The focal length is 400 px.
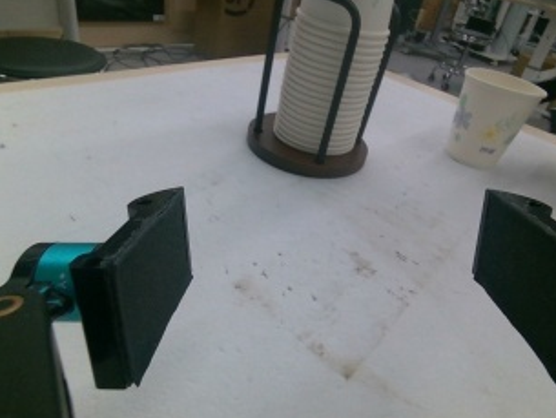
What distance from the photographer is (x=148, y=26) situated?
106.74 inches

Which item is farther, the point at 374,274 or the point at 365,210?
the point at 365,210

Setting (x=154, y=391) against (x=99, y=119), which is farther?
(x=99, y=119)

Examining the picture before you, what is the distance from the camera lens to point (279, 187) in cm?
29.9

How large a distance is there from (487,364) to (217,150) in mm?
242

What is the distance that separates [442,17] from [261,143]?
13.862ft

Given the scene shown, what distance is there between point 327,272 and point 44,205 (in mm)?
173

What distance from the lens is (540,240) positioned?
0.261ft

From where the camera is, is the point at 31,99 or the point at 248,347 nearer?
the point at 248,347

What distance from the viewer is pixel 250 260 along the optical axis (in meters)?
0.229

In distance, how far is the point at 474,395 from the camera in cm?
17.8

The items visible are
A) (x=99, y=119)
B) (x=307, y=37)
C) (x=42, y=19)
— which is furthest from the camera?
(x=42, y=19)

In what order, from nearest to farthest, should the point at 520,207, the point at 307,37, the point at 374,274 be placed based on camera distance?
the point at 520,207 → the point at 374,274 → the point at 307,37

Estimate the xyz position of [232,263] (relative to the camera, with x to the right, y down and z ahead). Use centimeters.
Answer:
(-2.5, 3.1, 22.5)

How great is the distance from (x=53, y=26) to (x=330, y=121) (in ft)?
6.602

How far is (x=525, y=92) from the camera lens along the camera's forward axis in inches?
14.51

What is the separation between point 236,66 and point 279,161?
266mm

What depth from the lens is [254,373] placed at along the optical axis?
17.2cm

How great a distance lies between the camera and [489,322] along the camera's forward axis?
0.711 ft

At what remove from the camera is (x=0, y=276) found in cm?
19.4

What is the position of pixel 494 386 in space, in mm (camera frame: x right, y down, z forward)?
(104, 85, 183)

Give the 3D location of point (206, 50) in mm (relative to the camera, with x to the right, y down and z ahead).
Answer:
(-483, -1085, 2726)

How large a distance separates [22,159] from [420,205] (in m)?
0.291
